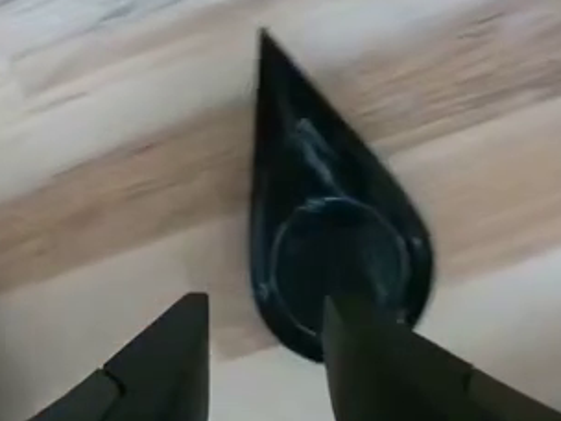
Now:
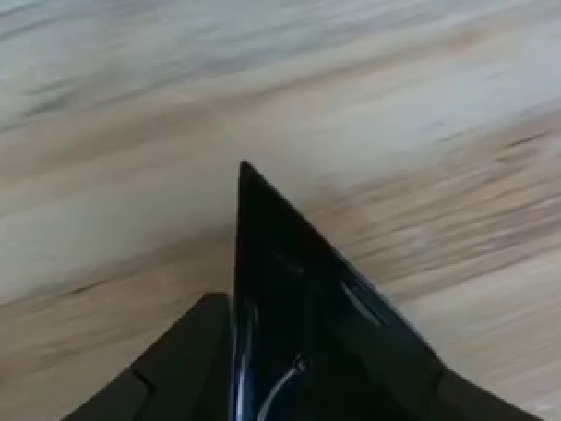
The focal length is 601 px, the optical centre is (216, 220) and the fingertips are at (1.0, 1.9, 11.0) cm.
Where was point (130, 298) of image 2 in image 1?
[181, 153]
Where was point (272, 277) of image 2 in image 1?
[281, 146]
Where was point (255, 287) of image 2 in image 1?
[266, 157]
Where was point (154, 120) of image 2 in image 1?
[192, 19]
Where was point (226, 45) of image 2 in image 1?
out of view
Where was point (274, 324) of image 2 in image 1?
[281, 180]
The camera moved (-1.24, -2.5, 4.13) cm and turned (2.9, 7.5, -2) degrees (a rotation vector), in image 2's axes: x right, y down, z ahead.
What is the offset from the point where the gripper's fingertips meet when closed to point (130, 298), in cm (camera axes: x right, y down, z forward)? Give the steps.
In image 1: (181, 153)
Lens distortion: small
Without the rotation = (181, 153) rotated by (-2.9, -7.5, 2) degrees = (103, 180)
Shift in y = 180 - 298 = -118 px
Pixels from centre = 180 - 220 = -40 px
Depth = (focal length * move down - pixels from centre * move ahead) / shift = (601 * (-2.5) - (-40) * 4.13) / (-118) = (-1502.5 - (-165.2)) / (-118) = -1337.3 / (-118) = 11.3 cm
Right of the camera = (x - centre x) * depth / focal length = (130 - 216) * 11.3 / 601 = -1.6 cm
Down from the camera = (y - centre y) * depth / focal length = (298 - 220) * 11.3 / 601 = 1.5 cm
Offset = (right, down, depth) - fingertips = (-1.6, 1.5, 11.3) - (1.0, 1.9, 11.0) = (-2.6, -0.4, 0.3) cm
Would the fingertips close on that exact spot? maybe
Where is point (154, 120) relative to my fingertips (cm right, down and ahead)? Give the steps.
In image 1: (192, 19)
Lens distortion: small
Without the rotation = (192, 19) rotated by (-2.9, -7.5, 2) degrees = (120, 48)
Shift in y = 48 - 120 = -72 px
Pixels from centre = 48 - 220 = -172 px
Depth = (focal length * move down - pixels from centre * move ahead) / shift = (601 * (-2.5) - (-172) * 4.13) / (-72) = (-1502.5 - (-710.36)) / (-72) = -792.14 / (-72) = 11.0 cm
Right of the camera = (x - centre x) * depth / focal length = (154 - 216) * 11.0 / 601 = -1.1 cm
Down from the camera = (y - centre y) * depth / focal length = (120 - 220) * 11.0 / 601 = -1.8 cm
Offset = (right, down, depth) - fingertips = (-1.1, -1.8, 11.0) - (1.0, 1.9, 11.0) = (-2.1, -3.7, 0.0) cm
Would the fingertips close on that exact spot? no
